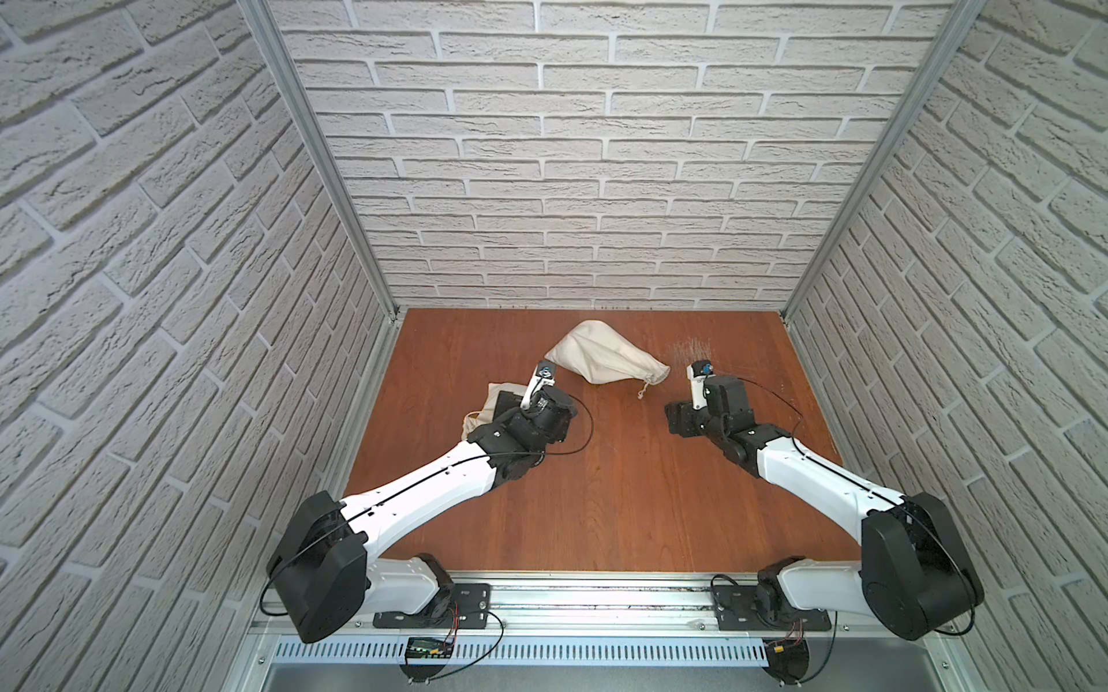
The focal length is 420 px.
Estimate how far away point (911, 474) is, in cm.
82.3
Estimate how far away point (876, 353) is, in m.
0.923
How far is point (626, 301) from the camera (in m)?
1.245
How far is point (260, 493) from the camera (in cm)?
74.8
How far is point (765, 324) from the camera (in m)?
1.208
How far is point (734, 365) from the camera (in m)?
1.115
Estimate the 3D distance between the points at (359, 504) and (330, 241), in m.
0.736
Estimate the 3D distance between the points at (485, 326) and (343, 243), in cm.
40.6
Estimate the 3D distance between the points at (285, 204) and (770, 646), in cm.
120.0
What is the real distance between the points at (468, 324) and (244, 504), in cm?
65.1
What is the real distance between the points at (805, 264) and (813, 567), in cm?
82.4
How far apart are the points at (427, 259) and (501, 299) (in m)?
0.235
